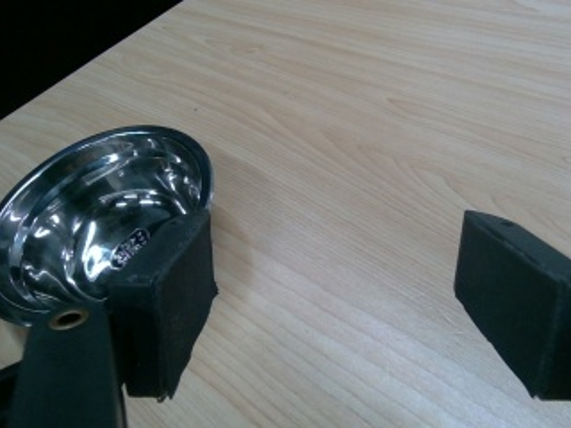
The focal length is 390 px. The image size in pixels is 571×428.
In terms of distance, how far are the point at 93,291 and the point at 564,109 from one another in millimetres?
330

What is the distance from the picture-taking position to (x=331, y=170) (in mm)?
265

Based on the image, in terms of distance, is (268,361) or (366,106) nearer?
(268,361)

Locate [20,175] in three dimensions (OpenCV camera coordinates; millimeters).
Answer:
(-219, -32, 329)

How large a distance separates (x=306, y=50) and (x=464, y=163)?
0.637ft

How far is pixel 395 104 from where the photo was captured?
29.4 centimetres

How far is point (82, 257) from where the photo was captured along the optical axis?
0.25 m

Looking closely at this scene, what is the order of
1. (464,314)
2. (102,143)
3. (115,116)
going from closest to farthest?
(464,314) < (102,143) < (115,116)

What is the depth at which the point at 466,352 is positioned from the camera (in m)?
0.18

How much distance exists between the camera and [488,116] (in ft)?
0.88

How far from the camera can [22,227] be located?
23.5cm

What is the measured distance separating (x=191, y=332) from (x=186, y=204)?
0.578ft

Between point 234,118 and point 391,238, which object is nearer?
point 391,238

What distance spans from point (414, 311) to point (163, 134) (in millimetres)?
183

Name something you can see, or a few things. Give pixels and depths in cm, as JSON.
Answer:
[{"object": "bowl", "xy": [91, 222], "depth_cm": 25.9}]

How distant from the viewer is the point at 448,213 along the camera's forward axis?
0.743 ft

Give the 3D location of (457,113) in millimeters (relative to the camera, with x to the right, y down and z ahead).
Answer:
(125, -73, 276)

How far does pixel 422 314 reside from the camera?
19.4 cm
